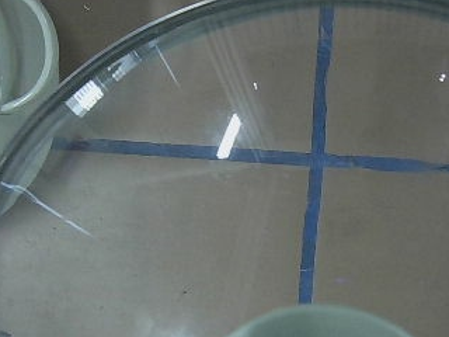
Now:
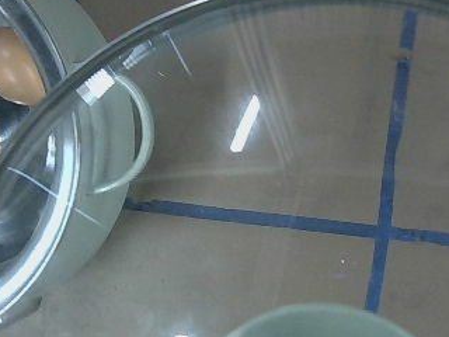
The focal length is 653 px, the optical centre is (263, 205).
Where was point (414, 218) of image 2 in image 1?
[347, 143]
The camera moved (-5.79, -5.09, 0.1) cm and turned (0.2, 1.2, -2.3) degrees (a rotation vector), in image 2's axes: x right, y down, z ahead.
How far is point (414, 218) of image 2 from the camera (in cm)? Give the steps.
In image 1: (347, 143)
Lens distortion: small
Corrected for the turn = (347, 143) rotated by (-0.2, -1.2, 2.3) degrees = (335, 149)
Disparity in x = 335 - 414 = -79 px
Pixels from centre = 335 - 263 = 72 px
Depth = (focal length * move right - pixels from centre * move ahead) / disparity = (653 * (-5.79) - 72 * 0.1) / (-79) = (-3780.87 - 7.2) / (-79) = -3788.07 / (-79) = 48.0 cm
